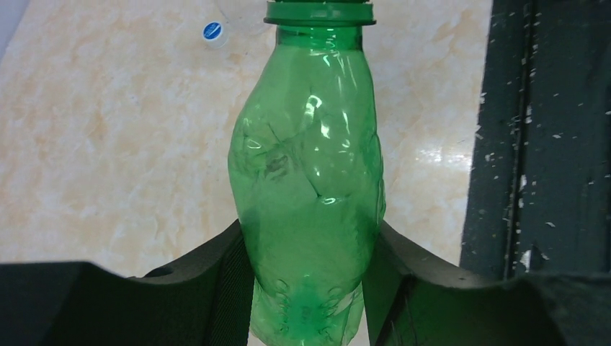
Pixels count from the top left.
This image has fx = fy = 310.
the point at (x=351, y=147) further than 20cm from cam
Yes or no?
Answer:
No
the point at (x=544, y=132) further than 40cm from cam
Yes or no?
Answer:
No
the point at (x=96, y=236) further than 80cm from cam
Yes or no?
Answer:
No
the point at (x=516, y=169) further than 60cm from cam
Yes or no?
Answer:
No
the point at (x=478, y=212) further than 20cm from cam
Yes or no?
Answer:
Yes
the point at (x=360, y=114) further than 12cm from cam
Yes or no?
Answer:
No
